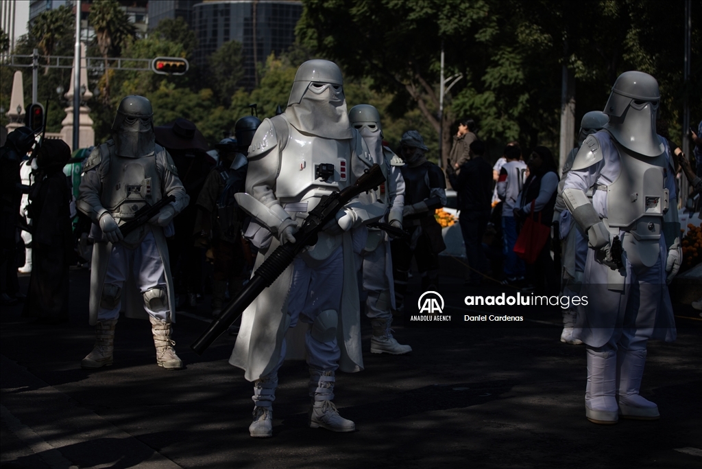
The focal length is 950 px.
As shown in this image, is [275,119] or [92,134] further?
[92,134]

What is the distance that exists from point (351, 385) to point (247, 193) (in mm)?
2017

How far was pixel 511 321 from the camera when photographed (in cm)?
989

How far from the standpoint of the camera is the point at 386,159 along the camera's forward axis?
27.0 feet

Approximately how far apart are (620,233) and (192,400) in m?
2.99

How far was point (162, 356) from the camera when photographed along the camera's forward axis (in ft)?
24.5

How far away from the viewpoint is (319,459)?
5.01 meters

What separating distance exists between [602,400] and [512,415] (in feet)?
1.90

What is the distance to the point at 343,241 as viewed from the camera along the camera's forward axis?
5.61 m

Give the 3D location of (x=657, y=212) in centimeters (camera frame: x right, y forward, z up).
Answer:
(183, 565, 13)

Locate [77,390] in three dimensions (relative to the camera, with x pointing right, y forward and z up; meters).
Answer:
(-1.93, 6.69, -1.10)

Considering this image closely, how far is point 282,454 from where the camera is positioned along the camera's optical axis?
5.10 m

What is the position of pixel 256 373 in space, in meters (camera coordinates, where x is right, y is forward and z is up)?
(-0.54, 5.36, -0.78)

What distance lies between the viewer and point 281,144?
542cm

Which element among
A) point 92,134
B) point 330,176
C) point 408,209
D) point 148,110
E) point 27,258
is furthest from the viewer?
point 92,134

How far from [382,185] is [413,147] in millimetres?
2048

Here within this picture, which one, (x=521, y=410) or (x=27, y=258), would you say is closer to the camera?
(x=521, y=410)

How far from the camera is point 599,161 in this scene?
567 centimetres

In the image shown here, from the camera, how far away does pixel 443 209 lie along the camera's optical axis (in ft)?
58.0

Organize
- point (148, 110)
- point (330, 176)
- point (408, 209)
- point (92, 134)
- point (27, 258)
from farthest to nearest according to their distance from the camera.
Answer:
1. point (92, 134)
2. point (27, 258)
3. point (408, 209)
4. point (148, 110)
5. point (330, 176)

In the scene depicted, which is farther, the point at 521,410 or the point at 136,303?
the point at 136,303

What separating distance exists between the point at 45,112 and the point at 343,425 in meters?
5.61

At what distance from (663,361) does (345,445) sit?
3501 mm
